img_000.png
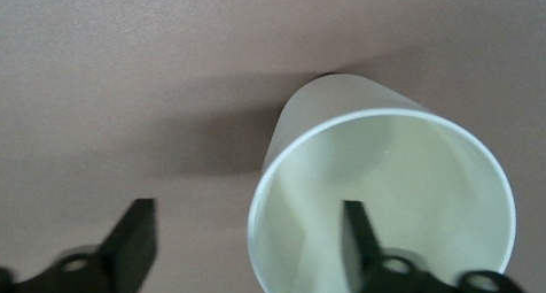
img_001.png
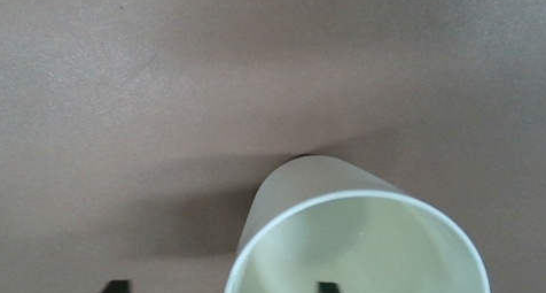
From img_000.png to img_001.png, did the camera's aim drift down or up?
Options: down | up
up
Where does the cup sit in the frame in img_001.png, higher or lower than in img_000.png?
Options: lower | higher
lower
